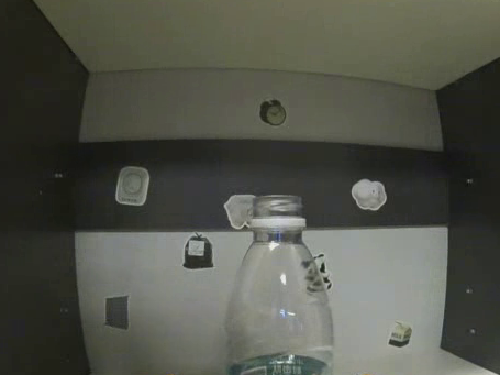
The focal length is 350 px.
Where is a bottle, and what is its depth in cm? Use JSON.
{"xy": [281, 355], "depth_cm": 16.8}
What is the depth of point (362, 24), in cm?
29.8
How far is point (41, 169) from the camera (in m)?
0.283
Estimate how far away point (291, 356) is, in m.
0.168
